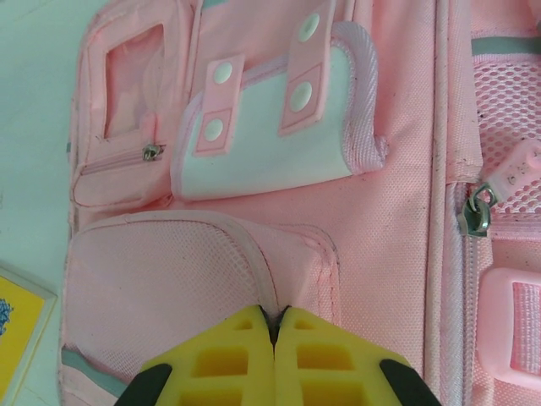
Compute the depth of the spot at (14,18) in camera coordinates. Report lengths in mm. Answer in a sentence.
The camera is 385 mm from the spot at (14,18).
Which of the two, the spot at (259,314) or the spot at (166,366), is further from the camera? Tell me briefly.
The spot at (259,314).
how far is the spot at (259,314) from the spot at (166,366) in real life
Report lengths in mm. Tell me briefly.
29 mm
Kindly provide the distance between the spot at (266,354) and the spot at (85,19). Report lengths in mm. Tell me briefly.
Approximately 437 mm.
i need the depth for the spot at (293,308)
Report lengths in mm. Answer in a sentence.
It's 89 mm away.
